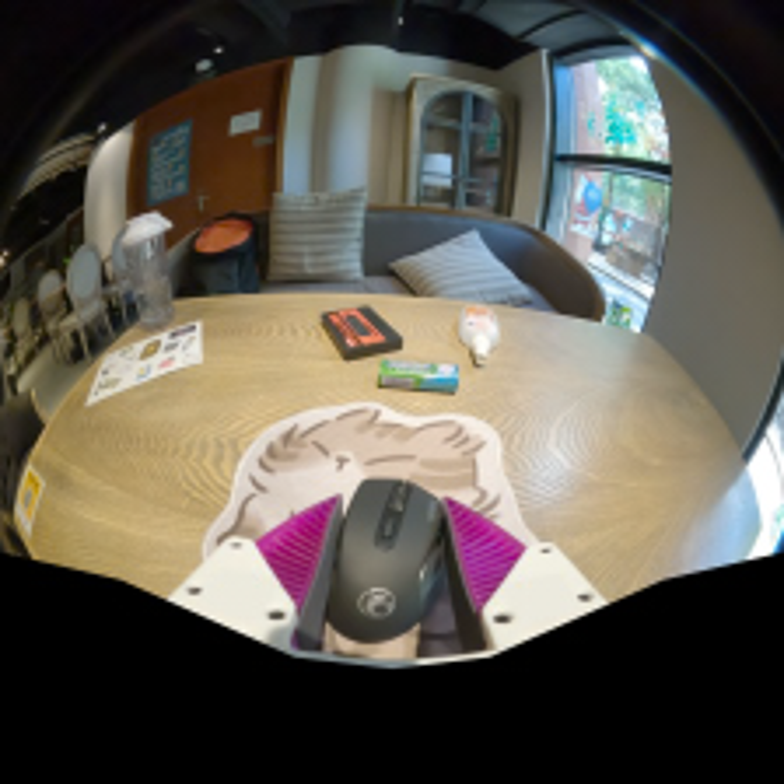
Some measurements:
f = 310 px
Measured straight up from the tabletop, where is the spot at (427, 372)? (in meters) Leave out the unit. 0.019
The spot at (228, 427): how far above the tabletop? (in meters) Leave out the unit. 0.000
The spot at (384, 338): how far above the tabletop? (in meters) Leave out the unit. 0.015
